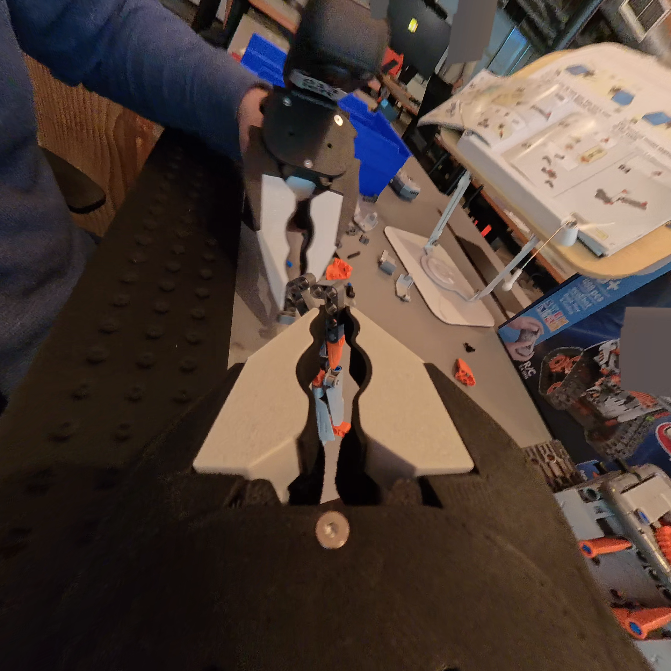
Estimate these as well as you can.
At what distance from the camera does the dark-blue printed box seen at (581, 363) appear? Roughly 36.6 cm.
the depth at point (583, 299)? I'd say 38.3 cm.
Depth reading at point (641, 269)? 30.7 cm, roughly.
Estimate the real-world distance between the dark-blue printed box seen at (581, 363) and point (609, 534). Looks like 27.7 cm.
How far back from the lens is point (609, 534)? It's 15.7 cm away.
